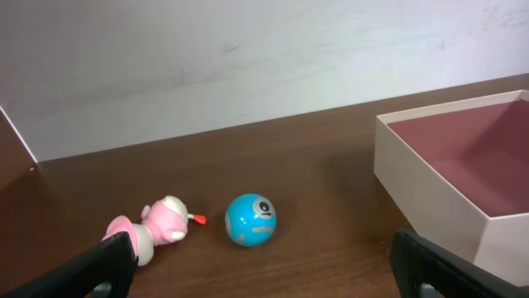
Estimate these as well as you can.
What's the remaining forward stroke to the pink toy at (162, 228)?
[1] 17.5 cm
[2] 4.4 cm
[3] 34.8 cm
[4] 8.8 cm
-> [1] 17.5 cm
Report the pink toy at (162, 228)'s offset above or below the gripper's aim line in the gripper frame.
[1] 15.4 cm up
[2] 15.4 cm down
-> [2] 15.4 cm down
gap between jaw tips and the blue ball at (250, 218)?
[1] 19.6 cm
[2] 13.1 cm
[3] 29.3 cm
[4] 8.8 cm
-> [1] 19.6 cm
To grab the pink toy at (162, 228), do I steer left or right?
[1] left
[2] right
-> [1] left
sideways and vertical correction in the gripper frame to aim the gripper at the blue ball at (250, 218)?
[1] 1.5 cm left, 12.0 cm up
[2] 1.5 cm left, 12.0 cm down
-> [2] 1.5 cm left, 12.0 cm down
